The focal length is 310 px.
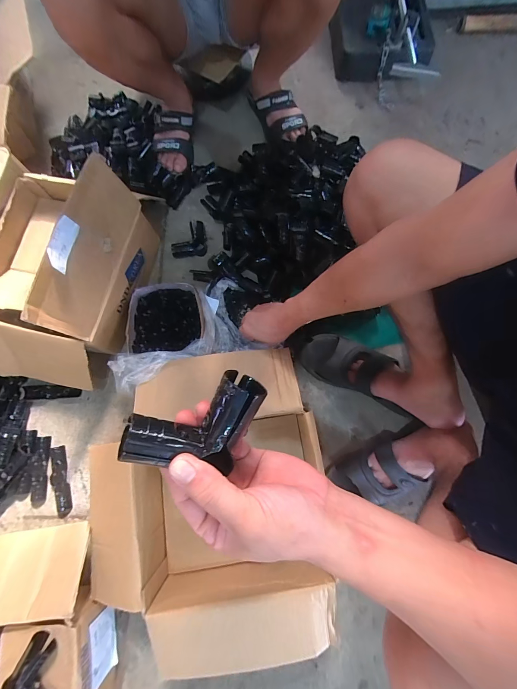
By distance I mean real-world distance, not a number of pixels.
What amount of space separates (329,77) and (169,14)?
1.559ft

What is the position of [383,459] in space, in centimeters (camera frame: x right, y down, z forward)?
(24.5, 22.4, 60.3)

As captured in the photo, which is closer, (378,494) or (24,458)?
(378,494)

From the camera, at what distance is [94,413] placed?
2.272ft

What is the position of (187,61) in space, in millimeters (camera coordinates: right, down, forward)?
(-175, -702, 767)

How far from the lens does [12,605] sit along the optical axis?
0.51m

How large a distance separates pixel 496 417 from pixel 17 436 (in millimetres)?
905

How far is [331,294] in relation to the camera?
0.44 metres

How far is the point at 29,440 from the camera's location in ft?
2.24

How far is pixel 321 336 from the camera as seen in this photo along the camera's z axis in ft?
2.26

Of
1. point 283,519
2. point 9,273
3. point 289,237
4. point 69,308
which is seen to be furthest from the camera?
point 9,273

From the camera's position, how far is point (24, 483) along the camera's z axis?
0.66m

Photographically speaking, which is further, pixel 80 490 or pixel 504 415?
pixel 80 490

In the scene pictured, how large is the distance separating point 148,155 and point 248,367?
0.63m

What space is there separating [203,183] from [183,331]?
0.41 meters

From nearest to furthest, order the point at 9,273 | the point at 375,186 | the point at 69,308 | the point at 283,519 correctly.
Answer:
the point at 283,519, the point at 375,186, the point at 69,308, the point at 9,273

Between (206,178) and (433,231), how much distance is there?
0.66m

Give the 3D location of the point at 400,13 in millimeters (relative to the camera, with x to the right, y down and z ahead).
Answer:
(400, -935, 872)

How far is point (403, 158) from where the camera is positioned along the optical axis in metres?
0.41

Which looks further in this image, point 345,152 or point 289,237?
point 345,152

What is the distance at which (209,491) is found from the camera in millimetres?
206

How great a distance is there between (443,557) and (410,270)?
0.28 meters

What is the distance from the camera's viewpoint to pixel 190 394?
0.56 meters
